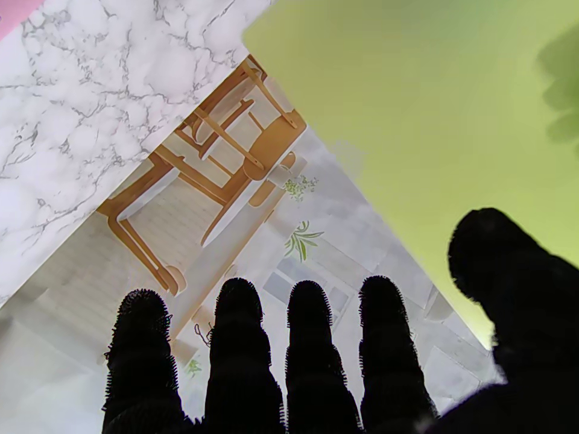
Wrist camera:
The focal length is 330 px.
Query: Estimate how far from the lens pixel column 64, row 380 is. I need it in centimetres. A rough figure will do. Leave out the unit.
Result: 45
Query: Taking pixel column 101, row 28 as the closer one, how much farther is pixel column 189, row 241? I need it in centimetres. A rough figure will do. Leave out the unit.
Result: 34
Query: Give me the range from the camera to pixel column 222, row 50. I need it in centimetres. A rough figure will do. Leave out the unit.
Result: 42
Query: depth from camera for pixel column 510, row 115
I need it in centimetres. A rough figure will do. Leave out the unit.
Result: 23
Query: Please give distance of pixel column 222, row 50 from pixel column 189, row 241. I need it in centimetres. A rough figure will do. Leave out the unit.
Result: 30
Query: Camera-to-pixel column 506, row 39 range? I need it in centimetres. A rough figure will do. Leave out the unit.
Result: 22
